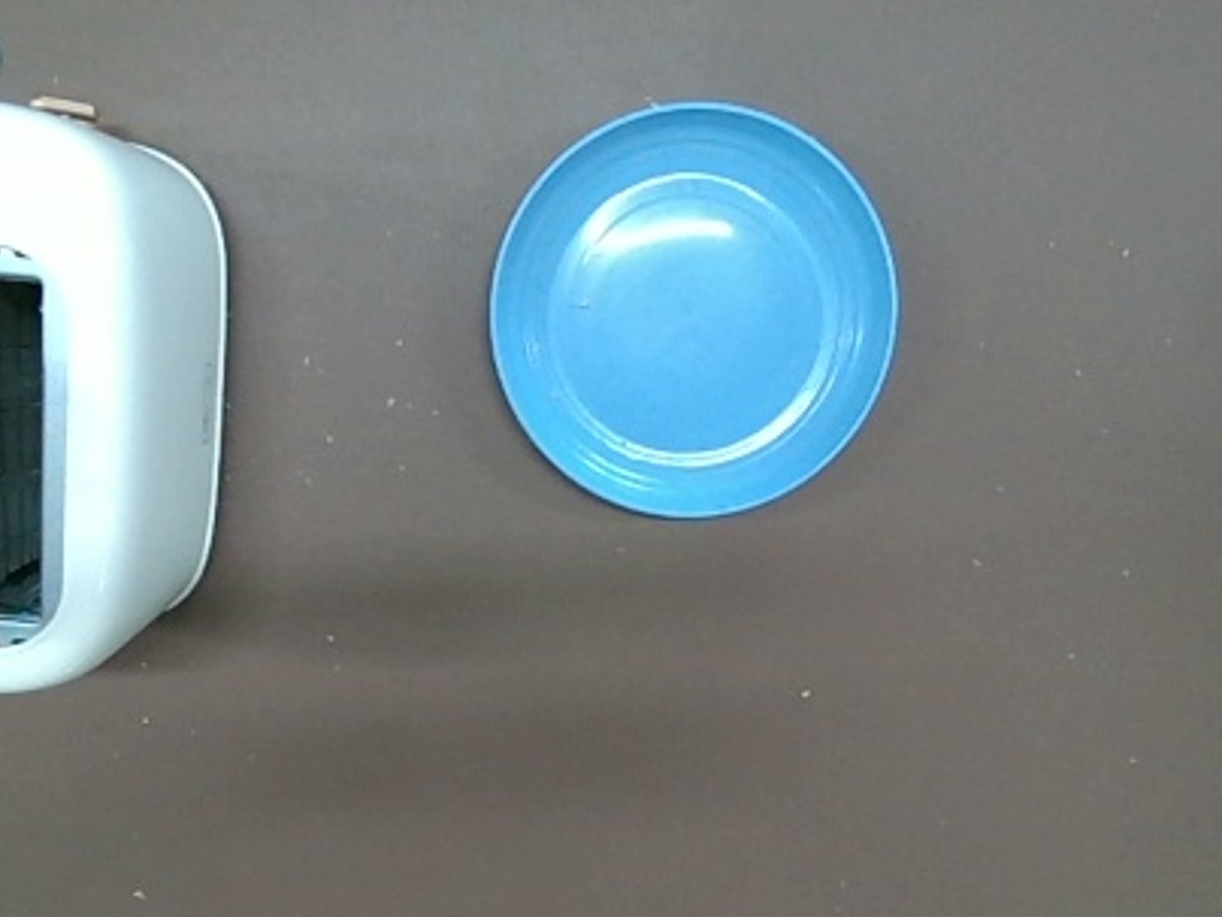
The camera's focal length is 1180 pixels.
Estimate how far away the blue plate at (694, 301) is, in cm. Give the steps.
Physical size ≈ 19.8 cm
Edge pixels: (694, 104), (694, 516)
Apparent size = 516 − 104 = 412 px
Distance from the camera = focal length × physical size / apparent size = 1180 × 19.8 / 412 = 56.7 cm
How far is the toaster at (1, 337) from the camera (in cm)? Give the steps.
Physical size ≈ 21.7 cm
Edge pixels: (1, 104), (1, 691)
Apparent size = 691 − 104 = 587 px
Distance from the camera = focal length × physical size / apparent size = 1180 × 21.7 / 587 = 43.6 cm
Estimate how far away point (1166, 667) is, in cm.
64.3
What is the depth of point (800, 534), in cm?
62.0
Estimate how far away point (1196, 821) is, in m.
0.663
